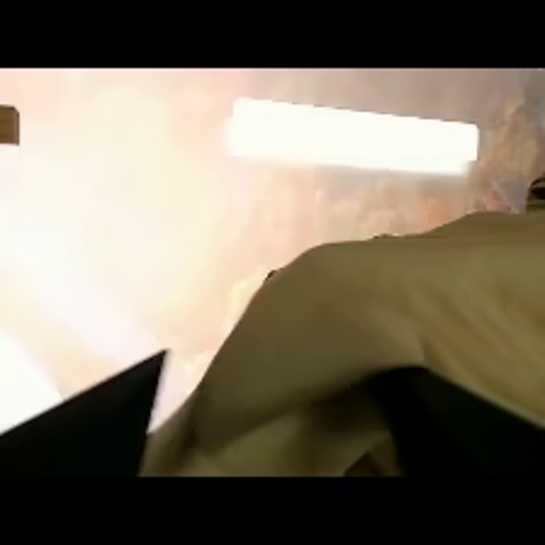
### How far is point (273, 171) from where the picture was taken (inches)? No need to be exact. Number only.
14

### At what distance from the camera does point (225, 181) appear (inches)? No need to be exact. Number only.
14

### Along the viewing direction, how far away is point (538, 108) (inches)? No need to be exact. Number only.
16

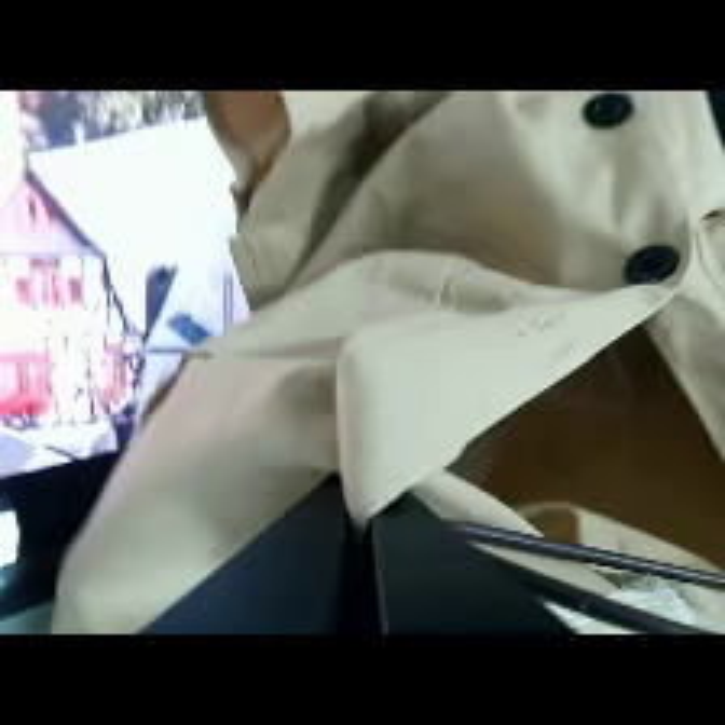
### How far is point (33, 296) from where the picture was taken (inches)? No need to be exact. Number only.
11

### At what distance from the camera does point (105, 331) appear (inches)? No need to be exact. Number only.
12

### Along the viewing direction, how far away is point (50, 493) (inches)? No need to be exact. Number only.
12

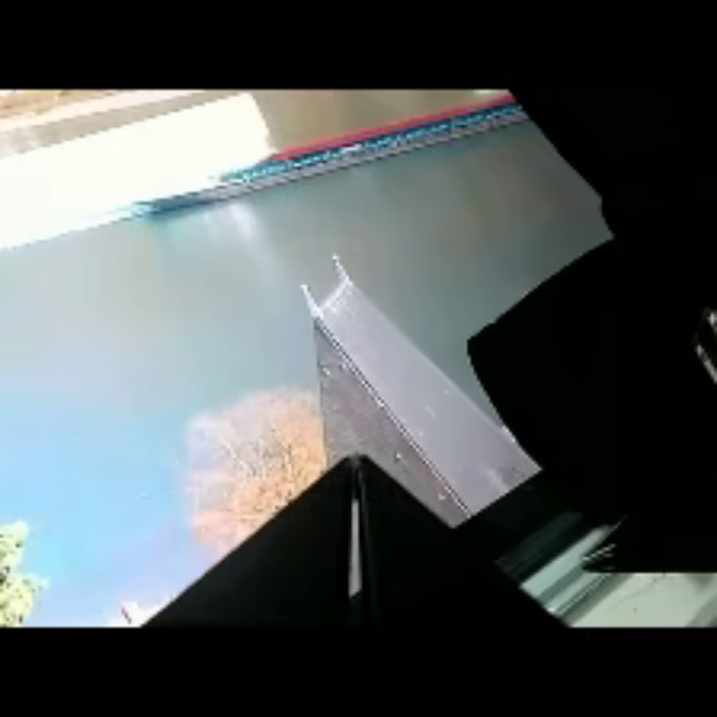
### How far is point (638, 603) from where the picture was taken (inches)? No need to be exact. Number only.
24

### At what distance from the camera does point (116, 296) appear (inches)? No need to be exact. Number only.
18

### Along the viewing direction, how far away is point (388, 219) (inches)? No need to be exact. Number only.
22

